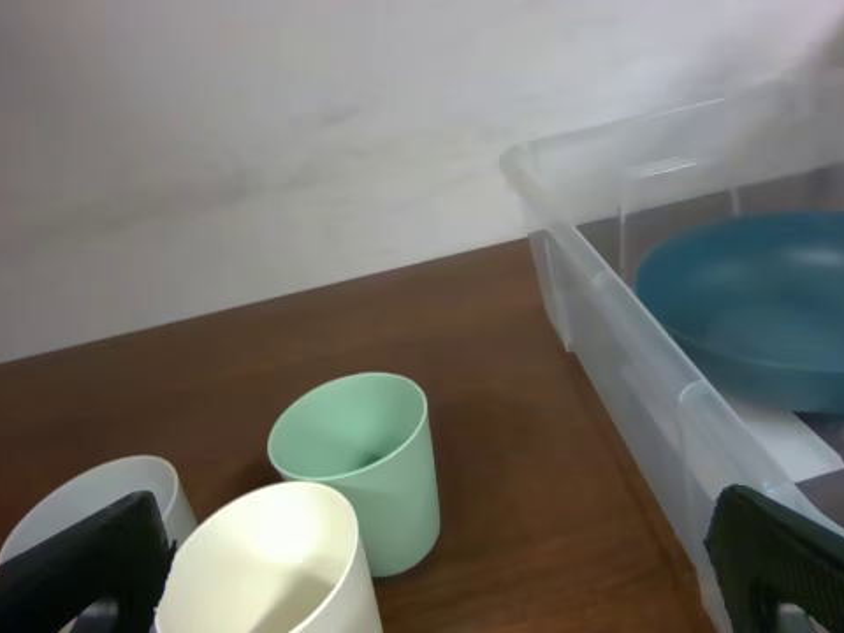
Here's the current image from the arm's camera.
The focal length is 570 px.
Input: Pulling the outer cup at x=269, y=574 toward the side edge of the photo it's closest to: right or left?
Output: left
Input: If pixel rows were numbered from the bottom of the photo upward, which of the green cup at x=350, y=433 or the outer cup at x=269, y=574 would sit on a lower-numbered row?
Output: the outer cup
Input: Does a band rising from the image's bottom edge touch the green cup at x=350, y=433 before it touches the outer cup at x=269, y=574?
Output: no
